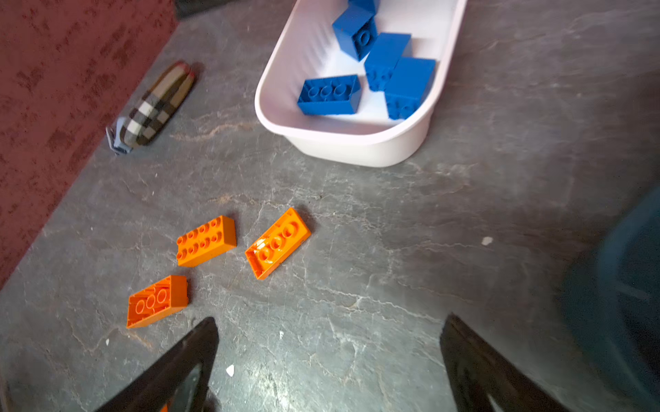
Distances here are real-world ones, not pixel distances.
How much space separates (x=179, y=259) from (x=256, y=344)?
0.396ft

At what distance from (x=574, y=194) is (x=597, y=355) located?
3.69 inches

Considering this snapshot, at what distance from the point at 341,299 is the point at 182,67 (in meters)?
0.418

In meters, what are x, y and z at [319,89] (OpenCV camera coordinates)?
(-0.007, -0.113, 0.253)

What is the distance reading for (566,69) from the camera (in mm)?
188

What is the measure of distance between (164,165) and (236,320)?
0.860 feet

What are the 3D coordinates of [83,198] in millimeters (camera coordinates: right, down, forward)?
(-442, -3, 421)

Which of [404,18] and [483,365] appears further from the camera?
[404,18]

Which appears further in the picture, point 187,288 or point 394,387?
point 187,288

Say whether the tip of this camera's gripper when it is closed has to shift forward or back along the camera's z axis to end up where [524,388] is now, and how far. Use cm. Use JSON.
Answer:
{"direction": "back", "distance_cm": 3.3}

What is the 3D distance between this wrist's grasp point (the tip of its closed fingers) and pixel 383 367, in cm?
10.8

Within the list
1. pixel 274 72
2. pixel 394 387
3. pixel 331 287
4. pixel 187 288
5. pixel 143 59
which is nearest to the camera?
pixel 394 387

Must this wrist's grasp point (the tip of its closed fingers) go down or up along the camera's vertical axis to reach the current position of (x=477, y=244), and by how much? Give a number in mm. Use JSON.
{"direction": "up", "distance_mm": 19}

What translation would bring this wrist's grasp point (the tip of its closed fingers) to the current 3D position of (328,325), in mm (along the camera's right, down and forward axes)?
(3, 48, 99)

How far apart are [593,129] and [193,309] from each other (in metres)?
0.384

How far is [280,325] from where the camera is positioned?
0.686ft

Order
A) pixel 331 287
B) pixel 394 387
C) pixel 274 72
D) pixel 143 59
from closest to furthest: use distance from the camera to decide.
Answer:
1. pixel 394 387
2. pixel 331 287
3. pixel 274 72
4. pixel 143 59

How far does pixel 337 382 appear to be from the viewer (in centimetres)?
17.8

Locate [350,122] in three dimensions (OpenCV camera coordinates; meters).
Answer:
(0.026, -0.077, 0.247)

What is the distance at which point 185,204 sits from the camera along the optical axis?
0.311 meters

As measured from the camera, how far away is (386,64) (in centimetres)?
21.4

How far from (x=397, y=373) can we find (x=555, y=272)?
0.123 metres

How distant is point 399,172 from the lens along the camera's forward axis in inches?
8.40

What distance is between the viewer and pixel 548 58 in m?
0.196

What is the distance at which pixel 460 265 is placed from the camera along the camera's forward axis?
17.2 centimetres

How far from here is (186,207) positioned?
30.7cm

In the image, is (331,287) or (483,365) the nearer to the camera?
(483,365)
